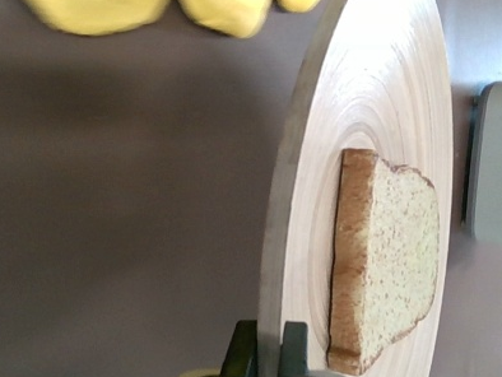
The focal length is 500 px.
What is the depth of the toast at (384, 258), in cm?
26.6
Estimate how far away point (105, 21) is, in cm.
26.1
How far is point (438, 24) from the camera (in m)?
0.295
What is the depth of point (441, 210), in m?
0.359
